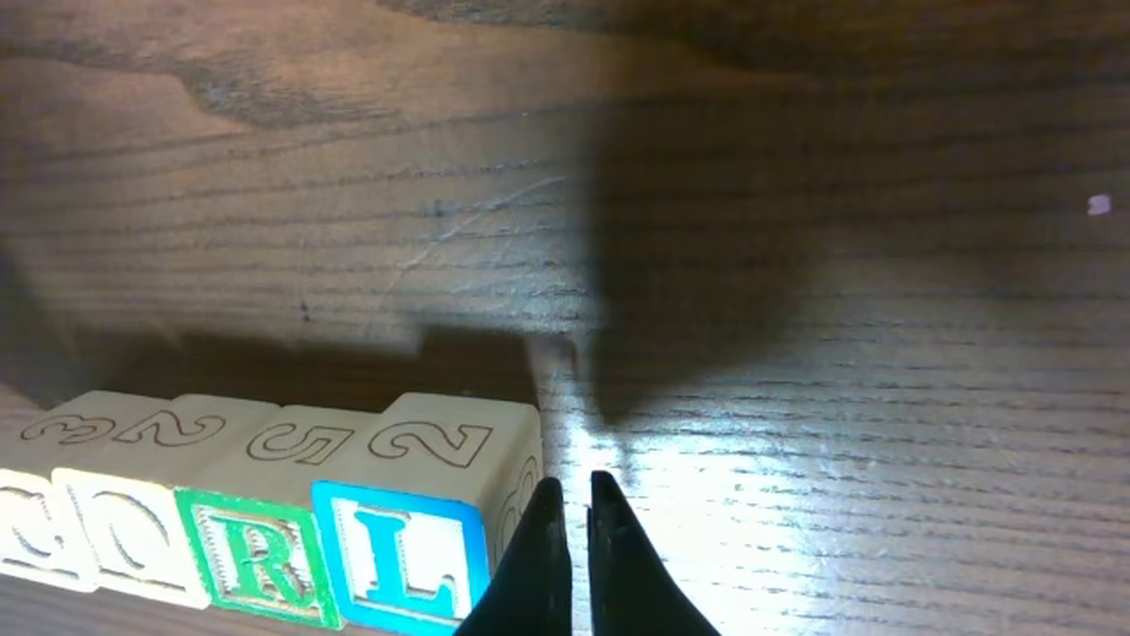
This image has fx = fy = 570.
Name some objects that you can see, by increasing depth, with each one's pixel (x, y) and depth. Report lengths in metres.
- wooden letter block: [414, 518]; 0.090 m
- wooden letter block: [265, 559]; 0.101 m
- wooden letter block: [271, 467]; 0.104 m
- wooden letter block: [122, 483]; 0.105 m
- wooden letter block: [43, 539]; 0.117 m

